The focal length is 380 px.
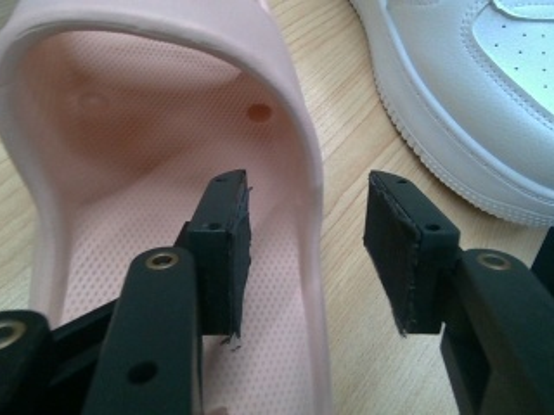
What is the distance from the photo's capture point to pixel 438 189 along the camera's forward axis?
0.611ft

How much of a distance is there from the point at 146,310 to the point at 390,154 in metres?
0.16

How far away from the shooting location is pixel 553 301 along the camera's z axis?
0.06m

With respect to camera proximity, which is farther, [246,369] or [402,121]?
[402,121]

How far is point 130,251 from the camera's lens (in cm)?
14.4

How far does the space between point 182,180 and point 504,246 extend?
6.07 inches

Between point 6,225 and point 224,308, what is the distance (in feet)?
0.36

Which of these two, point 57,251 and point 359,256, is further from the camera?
point 359,256

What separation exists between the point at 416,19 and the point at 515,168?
8.1 centimetres

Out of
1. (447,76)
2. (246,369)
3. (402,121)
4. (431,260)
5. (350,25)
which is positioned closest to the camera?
(431,260)

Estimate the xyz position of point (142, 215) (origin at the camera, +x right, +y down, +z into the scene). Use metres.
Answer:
(-0.052, 0.003, 0.147)

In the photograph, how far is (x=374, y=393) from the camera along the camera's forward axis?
14.0 centimetres

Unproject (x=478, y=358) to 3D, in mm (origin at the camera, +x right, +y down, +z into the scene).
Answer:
(37, 28, 67)

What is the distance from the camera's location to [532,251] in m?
0.18

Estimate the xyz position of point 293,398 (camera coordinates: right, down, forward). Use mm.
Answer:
(6, 68, 133)

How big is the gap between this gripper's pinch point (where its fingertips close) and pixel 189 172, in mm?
66

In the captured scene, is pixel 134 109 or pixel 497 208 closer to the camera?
pixel 134 109

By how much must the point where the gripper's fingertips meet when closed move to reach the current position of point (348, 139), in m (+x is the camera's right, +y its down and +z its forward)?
(0.030, -0.030, 0.081)

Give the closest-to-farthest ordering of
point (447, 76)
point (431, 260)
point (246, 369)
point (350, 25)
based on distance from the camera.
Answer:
point (431, 260)
point (246, 369)
point (447, 76)
point (350, 25)

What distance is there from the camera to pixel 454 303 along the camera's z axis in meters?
0.08

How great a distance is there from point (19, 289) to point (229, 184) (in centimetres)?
9.1

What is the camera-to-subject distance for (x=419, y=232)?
78mm

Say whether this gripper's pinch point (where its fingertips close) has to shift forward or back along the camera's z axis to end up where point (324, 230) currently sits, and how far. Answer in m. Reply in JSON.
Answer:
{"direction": "forward", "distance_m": 0.057}

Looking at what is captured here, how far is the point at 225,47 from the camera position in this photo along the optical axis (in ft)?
0.26

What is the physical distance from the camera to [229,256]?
0.08m

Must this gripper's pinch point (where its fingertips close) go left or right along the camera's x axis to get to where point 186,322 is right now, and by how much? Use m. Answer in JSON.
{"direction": "left", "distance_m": 0.021}

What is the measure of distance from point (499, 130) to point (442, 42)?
1.82 inches
